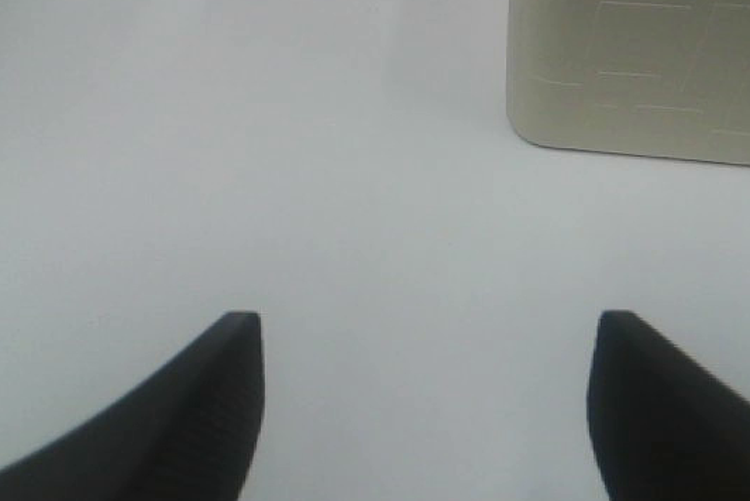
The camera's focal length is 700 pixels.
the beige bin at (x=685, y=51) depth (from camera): 39.2 centimetres
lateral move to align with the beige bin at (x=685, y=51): right 15.0 centimetres
